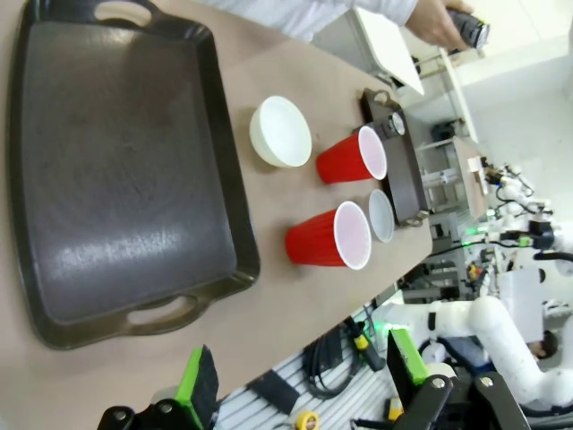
Give me the range from the camera to pixel (27, 103). I need it in inches. Tell me briefly.
9.7 inches, roughly.
Report the depth value at pixel (38, 354). I need it in inches. Tell me briefly.
8.9 inches, roughly.
camera to pixel (259, 288) distance pls
I need it in inches. Answer in a sentence.
It's 18.5 inches away.
Give the depth of pixel (460, 398) relative to the camera. I need it in inches. Answer in a sentence.
Its depth is about 3.8 inches.
Depth reading at pixel (517, 134), in inches? Answer in a sentence.
Its depth is about 165.3 inches.
Estimate how far from the lens pixel (482, 328) is. I need it in inches. Tell me briefly.
Around 30.0 inches.
